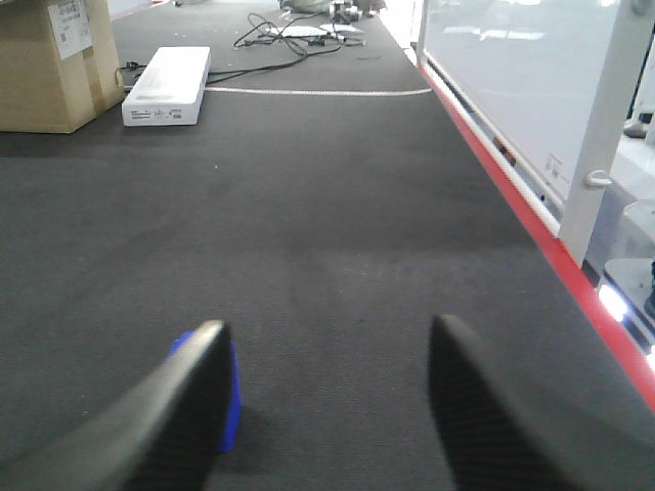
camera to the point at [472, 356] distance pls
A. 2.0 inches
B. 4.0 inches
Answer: B.
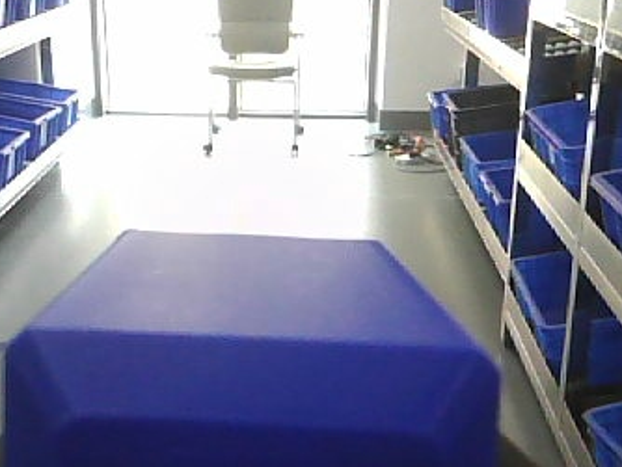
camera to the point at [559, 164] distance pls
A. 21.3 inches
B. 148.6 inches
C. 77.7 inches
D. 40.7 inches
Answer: C.
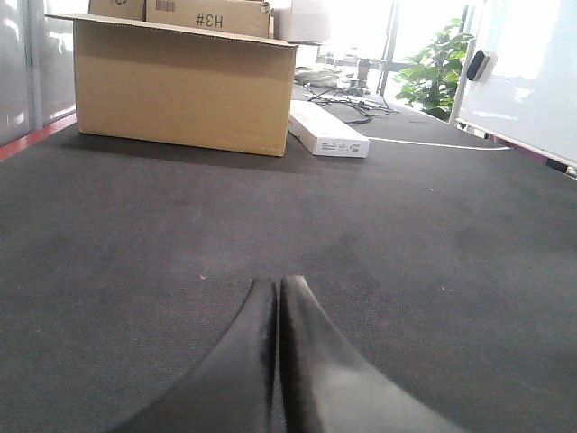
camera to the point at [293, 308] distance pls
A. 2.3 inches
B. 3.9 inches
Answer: B.
